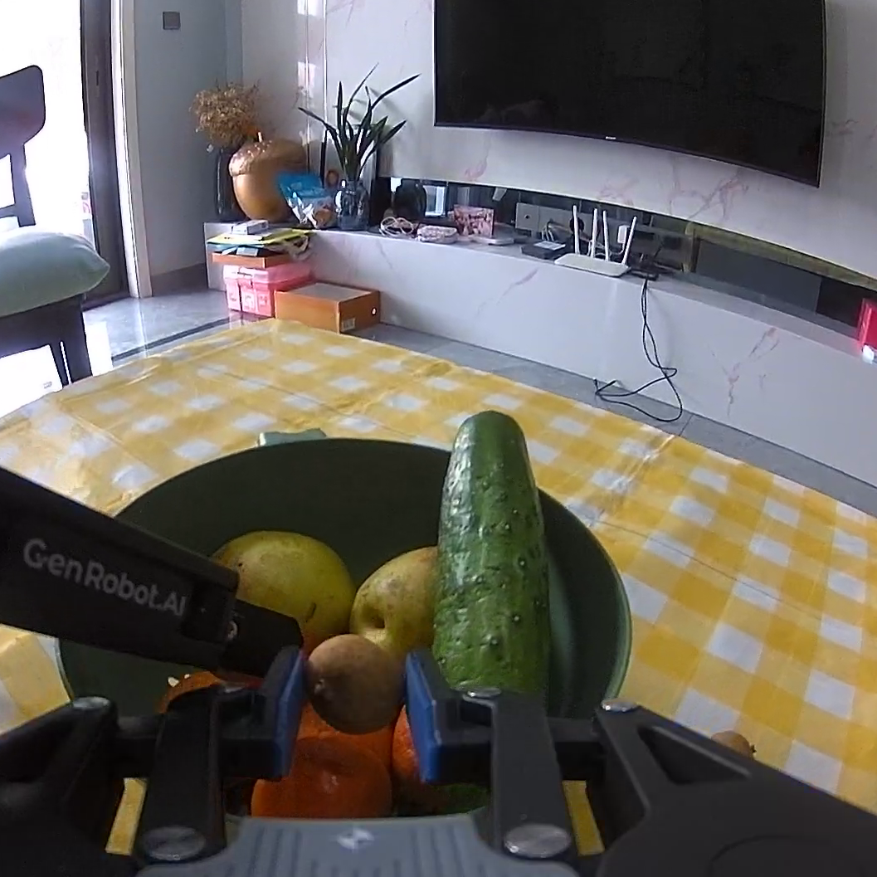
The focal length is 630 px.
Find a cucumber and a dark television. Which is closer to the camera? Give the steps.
Cucumber: at (492, 572), depth ≈ 19.6 cm
Dark television: at (704, 56), depth ≈ 112.5 cm
Compare the depths: 19.6 < 112.5
Answer: cucumber
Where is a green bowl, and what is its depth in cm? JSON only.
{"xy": [367, 498], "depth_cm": 29.6}
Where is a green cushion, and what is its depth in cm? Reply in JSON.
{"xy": [22, 269], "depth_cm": 74.8}
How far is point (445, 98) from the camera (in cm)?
169.0
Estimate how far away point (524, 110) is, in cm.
155.9
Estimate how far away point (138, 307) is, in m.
2.482
